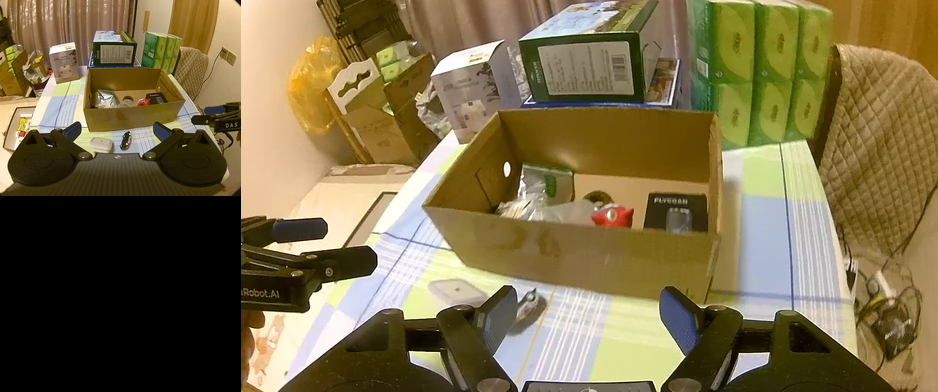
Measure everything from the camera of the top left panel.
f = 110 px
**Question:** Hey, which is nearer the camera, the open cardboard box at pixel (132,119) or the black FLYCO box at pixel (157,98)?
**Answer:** open cardboard box

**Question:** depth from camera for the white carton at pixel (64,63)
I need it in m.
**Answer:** 0.491

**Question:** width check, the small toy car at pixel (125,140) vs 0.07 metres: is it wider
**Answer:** Nope.

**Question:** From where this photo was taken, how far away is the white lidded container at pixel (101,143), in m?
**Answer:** 0.294

